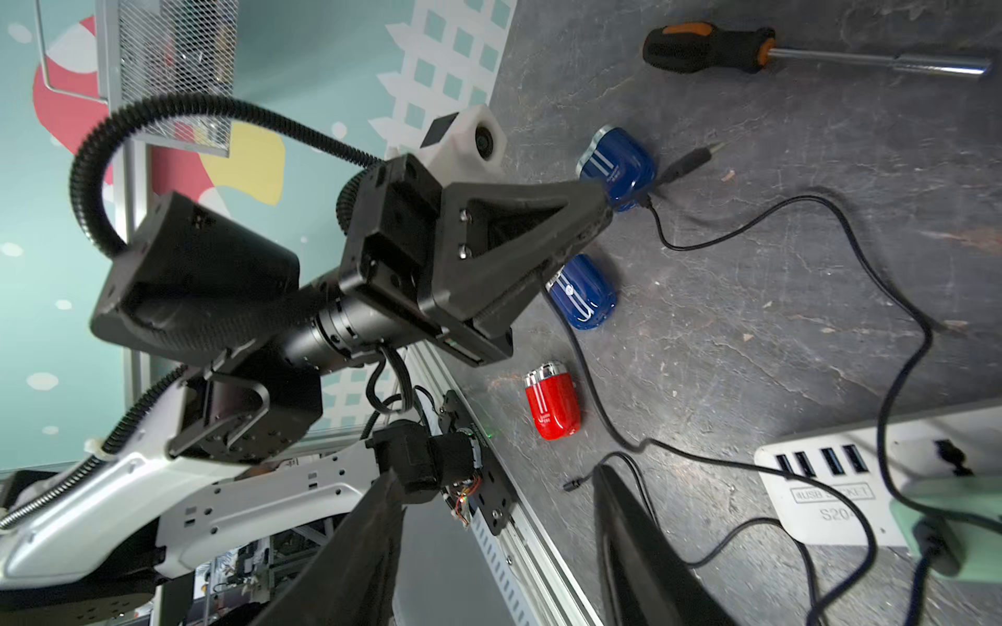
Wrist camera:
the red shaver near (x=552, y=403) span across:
0.050 metres
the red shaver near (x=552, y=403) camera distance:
0.353 metres
